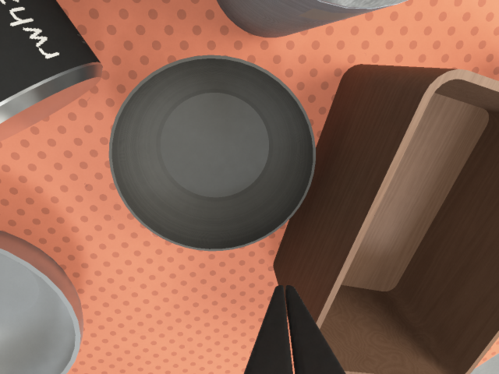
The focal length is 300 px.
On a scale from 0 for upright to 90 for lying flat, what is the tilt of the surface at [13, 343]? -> about 52 degrees
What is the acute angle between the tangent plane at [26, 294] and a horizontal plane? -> about 0 degrees
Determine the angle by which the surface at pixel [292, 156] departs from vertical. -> about 34 degrees
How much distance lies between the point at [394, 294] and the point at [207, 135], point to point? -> about 20 cm
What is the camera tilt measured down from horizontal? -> about 66 degrees
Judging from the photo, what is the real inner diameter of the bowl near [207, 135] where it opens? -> about 10 cm
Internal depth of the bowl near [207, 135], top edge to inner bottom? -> about 3 cm
